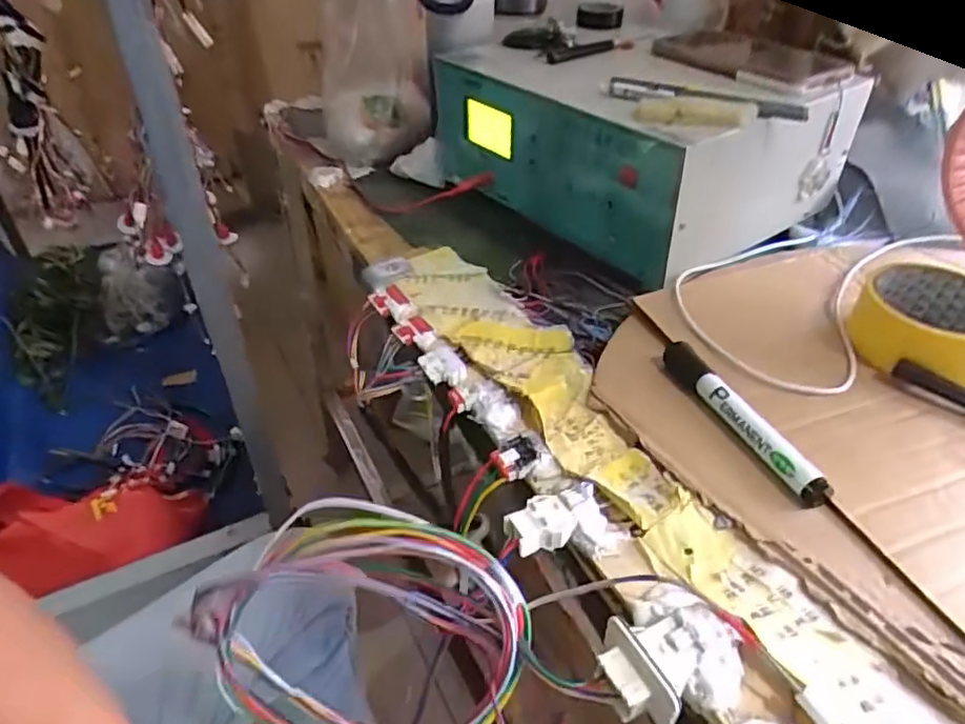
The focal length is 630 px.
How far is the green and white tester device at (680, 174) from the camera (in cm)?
60.0
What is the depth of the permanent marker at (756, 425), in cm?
37.4
